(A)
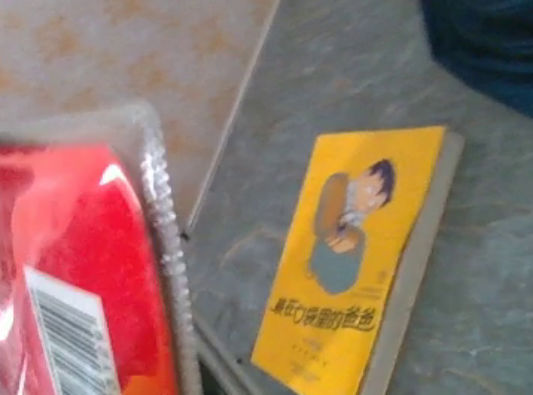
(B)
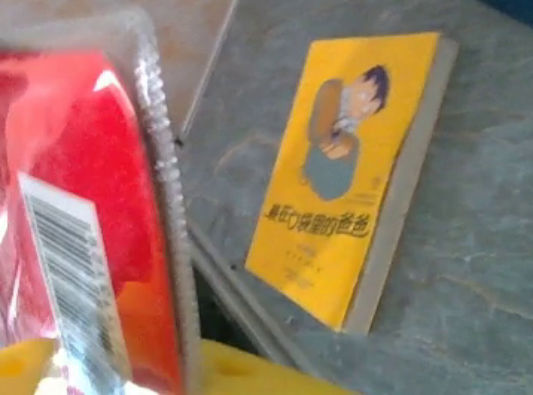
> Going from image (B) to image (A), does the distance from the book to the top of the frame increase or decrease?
increase
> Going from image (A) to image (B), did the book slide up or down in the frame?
up
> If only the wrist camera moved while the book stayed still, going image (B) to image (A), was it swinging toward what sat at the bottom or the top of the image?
the top
